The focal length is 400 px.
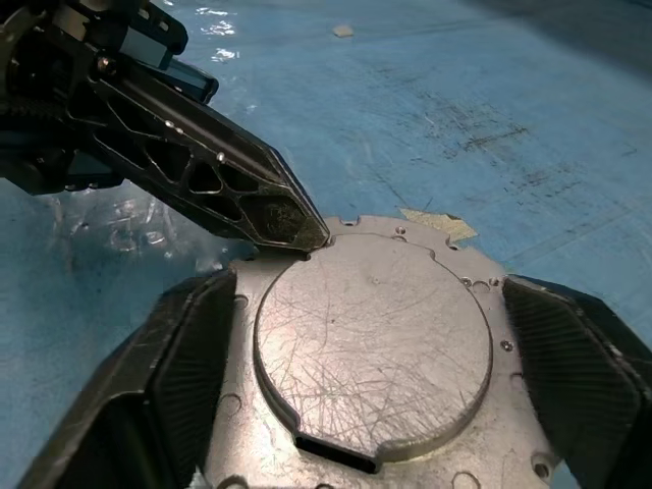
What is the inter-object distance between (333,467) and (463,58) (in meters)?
0.333

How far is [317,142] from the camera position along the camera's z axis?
22.5 centimetres

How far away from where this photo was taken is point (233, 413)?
0.258ft

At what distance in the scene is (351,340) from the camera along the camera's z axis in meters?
0.086

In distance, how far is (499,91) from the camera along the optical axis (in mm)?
285

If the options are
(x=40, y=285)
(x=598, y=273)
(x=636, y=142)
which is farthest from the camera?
(x=636, y=142)

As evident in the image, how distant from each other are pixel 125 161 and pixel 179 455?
0.079 meters

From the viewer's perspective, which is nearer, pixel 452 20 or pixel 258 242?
pixel 258 242

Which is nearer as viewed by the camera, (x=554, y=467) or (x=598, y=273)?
(x=554, y=467)

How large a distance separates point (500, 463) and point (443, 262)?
0.050m

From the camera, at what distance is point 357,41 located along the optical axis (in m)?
0.332

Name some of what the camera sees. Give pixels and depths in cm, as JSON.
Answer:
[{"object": "lid", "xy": [372, 346], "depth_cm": 8.4}]

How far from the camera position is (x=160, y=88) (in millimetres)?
104

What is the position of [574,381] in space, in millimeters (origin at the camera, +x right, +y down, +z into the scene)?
(45, 24, 70)

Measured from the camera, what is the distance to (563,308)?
0.246 ft

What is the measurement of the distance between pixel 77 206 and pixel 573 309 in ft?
0.612

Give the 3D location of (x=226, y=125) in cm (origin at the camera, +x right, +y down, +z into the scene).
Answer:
(-2.4, -3.0, 10.3)

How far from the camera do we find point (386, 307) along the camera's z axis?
0.092 metres
